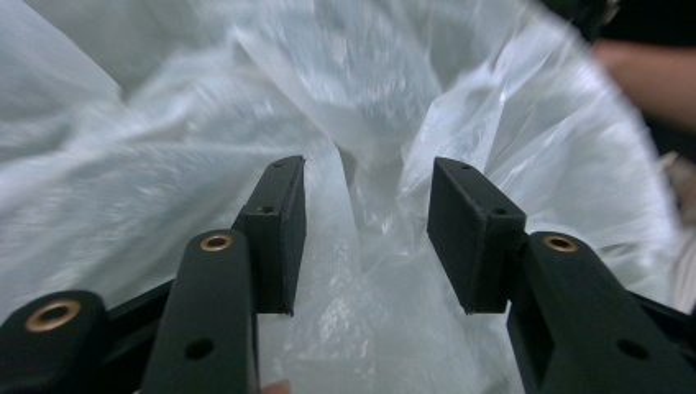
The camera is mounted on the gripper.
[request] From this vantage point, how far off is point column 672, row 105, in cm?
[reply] about 35.5 cm
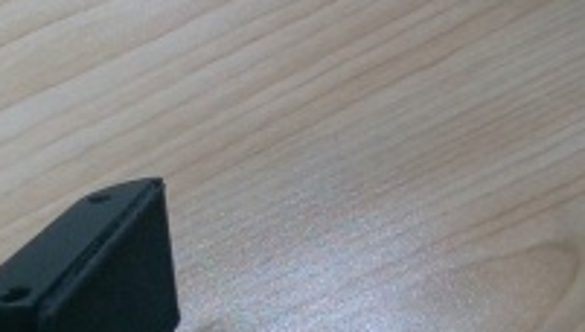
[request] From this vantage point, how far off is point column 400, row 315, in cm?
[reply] about 11.5 cm
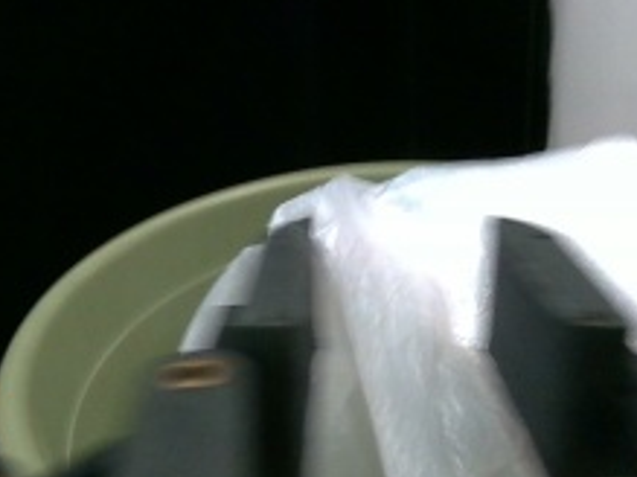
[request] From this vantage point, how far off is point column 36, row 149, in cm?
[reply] about 113.3 cm
